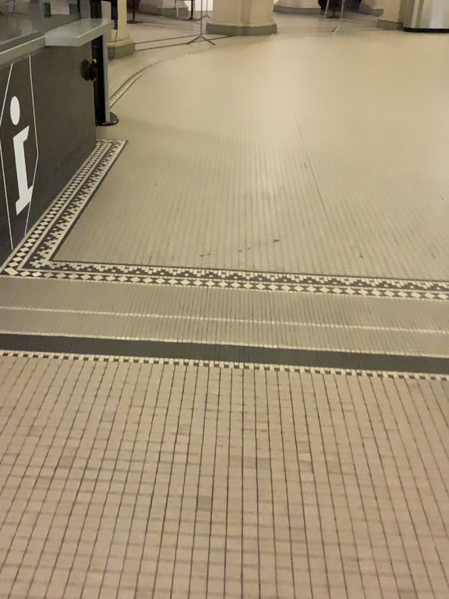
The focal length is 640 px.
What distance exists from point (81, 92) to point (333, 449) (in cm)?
363

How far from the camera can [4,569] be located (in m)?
1.66

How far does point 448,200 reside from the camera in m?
4.33

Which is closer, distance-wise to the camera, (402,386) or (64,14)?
(402,386)

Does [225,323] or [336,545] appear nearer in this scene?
[336,545]

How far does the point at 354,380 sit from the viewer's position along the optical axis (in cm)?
249

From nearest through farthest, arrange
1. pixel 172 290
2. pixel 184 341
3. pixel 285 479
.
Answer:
pixel 285 479, pixel 184 341, pixel 172 290

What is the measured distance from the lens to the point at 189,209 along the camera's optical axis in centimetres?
399

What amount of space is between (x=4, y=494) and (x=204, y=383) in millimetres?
831

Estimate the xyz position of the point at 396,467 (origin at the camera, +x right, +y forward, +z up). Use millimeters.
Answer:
(545, 2071, -530)

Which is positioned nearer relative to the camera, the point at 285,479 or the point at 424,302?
the point at 285,479

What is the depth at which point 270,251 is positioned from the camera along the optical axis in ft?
11.4

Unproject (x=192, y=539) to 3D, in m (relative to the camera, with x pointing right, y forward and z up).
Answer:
(-0.09, 1.79, -0.66)

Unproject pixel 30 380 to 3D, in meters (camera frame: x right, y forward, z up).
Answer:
(-0.72, 2.38, -0.30)

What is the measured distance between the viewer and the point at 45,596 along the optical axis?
1.61 meters

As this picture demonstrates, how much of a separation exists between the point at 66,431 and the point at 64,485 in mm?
248

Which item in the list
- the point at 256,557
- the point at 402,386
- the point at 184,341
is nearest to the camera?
the point at 256,557

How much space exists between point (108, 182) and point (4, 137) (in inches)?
51.2

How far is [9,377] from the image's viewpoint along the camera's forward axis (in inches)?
94.1

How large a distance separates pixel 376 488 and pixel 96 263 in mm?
1853

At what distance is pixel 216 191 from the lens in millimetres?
4288

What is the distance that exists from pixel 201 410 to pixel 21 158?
1894 millimetres

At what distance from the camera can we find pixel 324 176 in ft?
15.3
